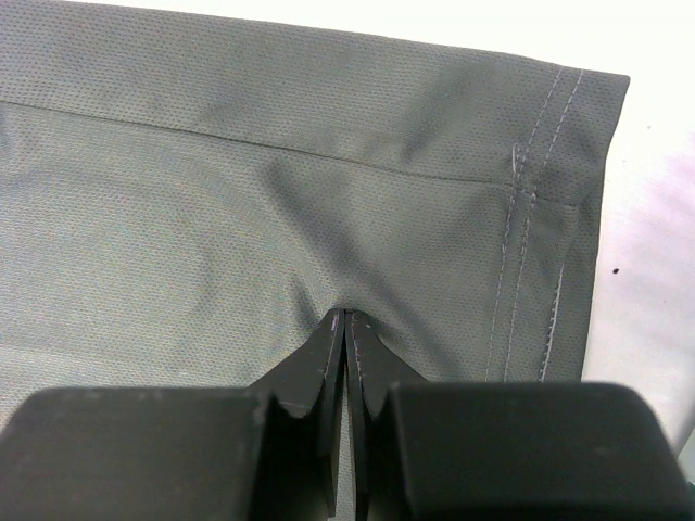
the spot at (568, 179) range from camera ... 0.137 meters
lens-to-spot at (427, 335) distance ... 0.140 meters
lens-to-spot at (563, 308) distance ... 0.142 meters
